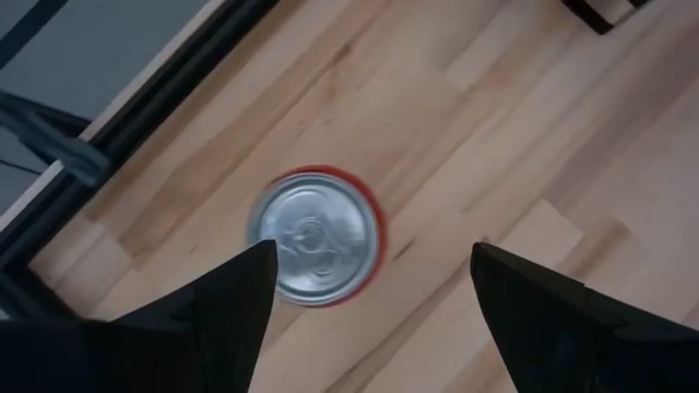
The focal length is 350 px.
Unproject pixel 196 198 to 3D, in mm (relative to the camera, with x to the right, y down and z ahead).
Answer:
(-116, -2, 263)

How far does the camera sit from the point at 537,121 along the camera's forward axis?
26.4cm

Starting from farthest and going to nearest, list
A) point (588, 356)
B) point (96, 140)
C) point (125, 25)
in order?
1. point (125, 25)
2. point (96, 140)
3. point (588, 356)

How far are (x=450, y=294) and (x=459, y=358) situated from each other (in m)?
0.047

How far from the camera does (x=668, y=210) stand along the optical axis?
259 millimetres

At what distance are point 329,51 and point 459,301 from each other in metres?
0.210

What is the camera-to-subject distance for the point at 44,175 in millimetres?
242

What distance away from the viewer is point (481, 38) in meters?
0.268

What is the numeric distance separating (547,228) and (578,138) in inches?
2.84

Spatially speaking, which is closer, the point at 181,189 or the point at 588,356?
the point at 588,356

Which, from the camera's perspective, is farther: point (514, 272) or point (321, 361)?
point (321, 361)

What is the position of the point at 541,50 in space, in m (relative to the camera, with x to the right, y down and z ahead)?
(0.144, -0.114, 0.267)

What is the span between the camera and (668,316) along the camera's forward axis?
25.5 centimetres

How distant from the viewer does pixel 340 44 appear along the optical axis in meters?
0.268

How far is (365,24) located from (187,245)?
0.214 m

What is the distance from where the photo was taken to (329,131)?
0.265 metres

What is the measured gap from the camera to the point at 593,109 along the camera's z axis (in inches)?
10.39

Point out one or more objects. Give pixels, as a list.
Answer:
- orange can (318, 236)
